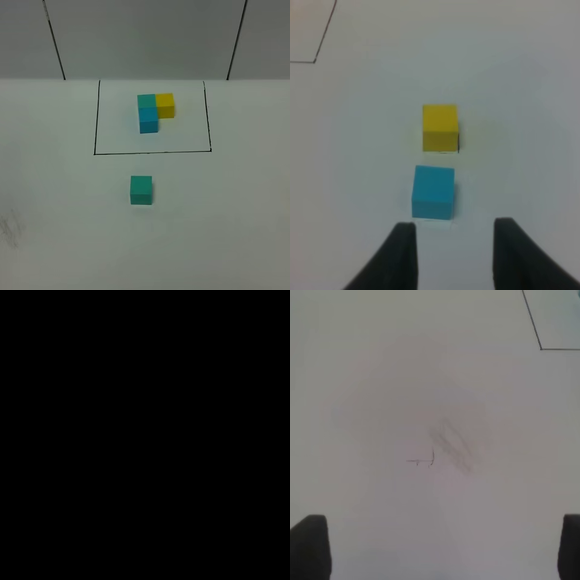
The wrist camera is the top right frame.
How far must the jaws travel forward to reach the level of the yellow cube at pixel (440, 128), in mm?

289 millimetres ahead.

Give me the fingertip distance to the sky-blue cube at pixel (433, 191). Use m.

0.25 metres away.

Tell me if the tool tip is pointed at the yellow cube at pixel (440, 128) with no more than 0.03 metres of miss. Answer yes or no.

No

